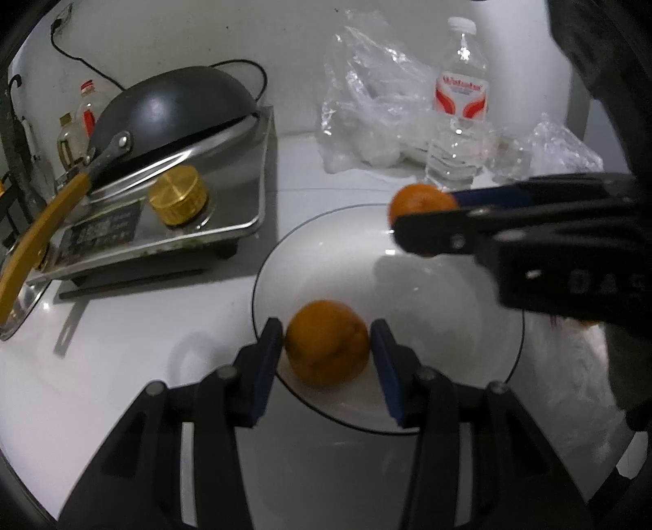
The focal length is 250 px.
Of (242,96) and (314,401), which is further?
(242,96)

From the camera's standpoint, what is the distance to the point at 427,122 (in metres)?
0.223

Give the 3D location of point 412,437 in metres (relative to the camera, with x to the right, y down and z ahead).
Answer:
(0.049, 0.096, 0.107)

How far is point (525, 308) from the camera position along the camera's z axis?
41 mm

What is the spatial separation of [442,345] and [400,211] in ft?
0.289

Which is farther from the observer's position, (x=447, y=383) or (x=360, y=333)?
(x=360, y=333)

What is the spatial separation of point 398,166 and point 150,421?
0.386 metres

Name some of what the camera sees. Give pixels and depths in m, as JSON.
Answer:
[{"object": "white plate", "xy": [448, 326], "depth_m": 0.149}]

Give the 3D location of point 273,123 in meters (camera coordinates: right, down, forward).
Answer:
(-0.109, -0.302, 0.472)

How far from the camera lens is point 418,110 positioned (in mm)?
223

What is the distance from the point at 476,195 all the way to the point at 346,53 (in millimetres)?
266

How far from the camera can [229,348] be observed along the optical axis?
0.505 feet

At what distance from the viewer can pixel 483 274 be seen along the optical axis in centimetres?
16.1

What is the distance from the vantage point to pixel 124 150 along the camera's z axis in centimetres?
18.8

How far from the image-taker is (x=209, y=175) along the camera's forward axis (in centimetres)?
17.5

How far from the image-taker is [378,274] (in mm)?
185

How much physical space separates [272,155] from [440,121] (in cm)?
28.9

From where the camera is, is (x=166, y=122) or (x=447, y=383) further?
(x=166, y=122)
